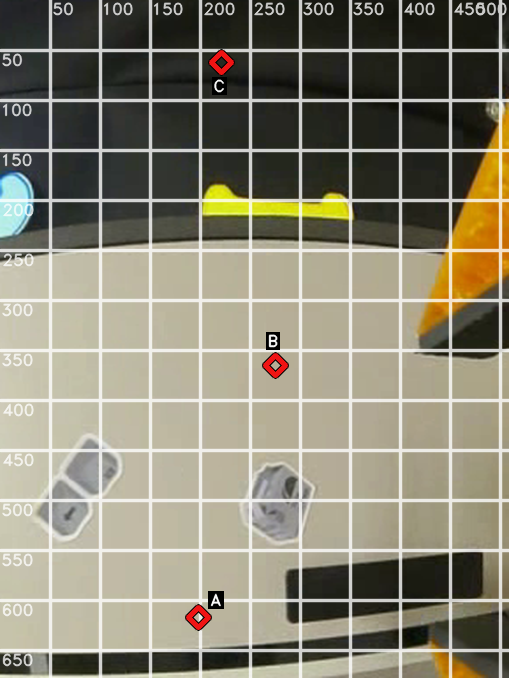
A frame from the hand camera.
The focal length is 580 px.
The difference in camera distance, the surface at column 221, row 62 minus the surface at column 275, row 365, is 0.741 meters.
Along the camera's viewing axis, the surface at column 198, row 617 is 0.304 meters out.
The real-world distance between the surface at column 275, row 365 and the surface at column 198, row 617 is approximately 0.164 meters.
